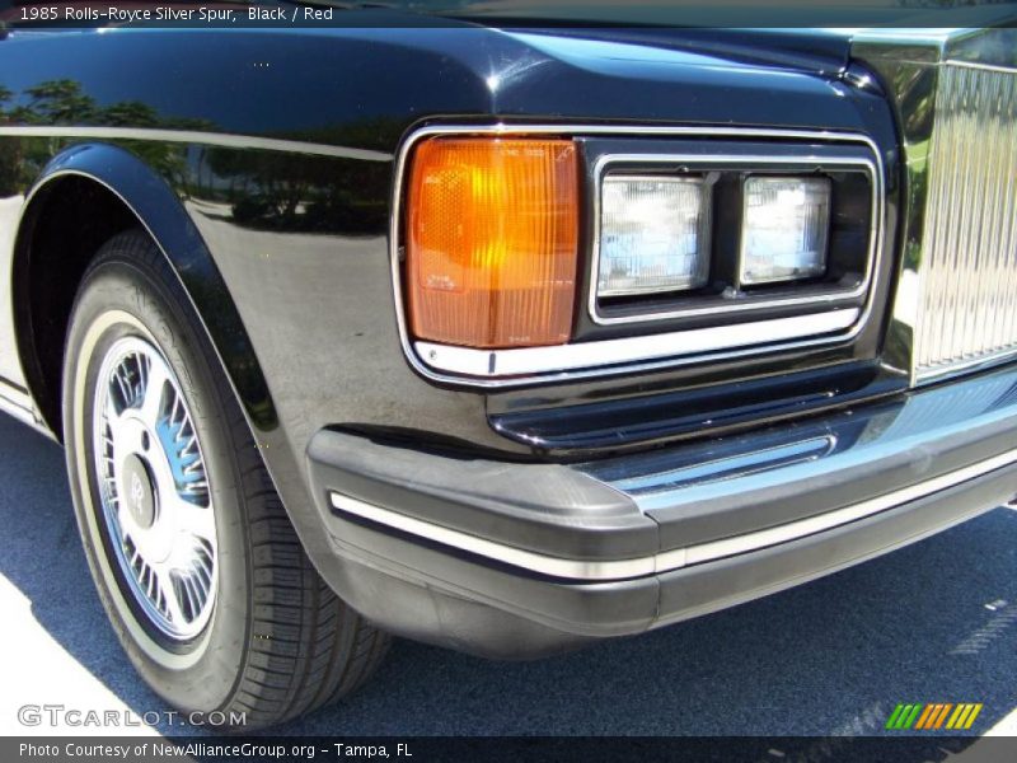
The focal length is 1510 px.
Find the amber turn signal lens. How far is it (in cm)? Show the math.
Position in the image: (491, 242)
Edges: (488, 346), (496, 140)
Apparent size = √((496 - 488)² + (346 - 140)²) = 206 px
Physical size ≈ 19.6 cm
Depth = focal length × physical size / apparent size = 1510 × 19.6 / 206 = 143.7 cm
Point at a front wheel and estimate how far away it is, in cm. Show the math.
Position in the image: (190, 510)
Edges: (90, 270), (277, 720)
Apparent size = √((277 - 90)² + (720 - 270)²) = 487 px
Physical size ≈ 58.2 cm
Depth = focal length × physical size / apparent size = 1510 × 58.2 / 487 = 180.5 cm
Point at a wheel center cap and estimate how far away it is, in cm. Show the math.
Position in the image: (139, 491)
Edges: (131, 454), (146, 528)
Apparent size = √((146 - 131)² + (528 - 454)²) = 76 px
Physical size ≈ 9.5 cm
Depth = focal length × physical size / apparent size = 1510 × 9.5 / 76 = 188.8 cm
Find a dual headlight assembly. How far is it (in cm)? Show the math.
Position in the image: (626, 234)
Edges: (401, 249), (873, 223)
Apparent size = √((873 - 401)² + (249 - 223)²) = 473 px
Physical size ≈ 46.4 cm
Depth = focal length × physical size / apparent size = 1510 × 46.4 / 473 = 148.1 cm
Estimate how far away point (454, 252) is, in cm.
143.7
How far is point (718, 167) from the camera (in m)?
1.503
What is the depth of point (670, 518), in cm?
137.8
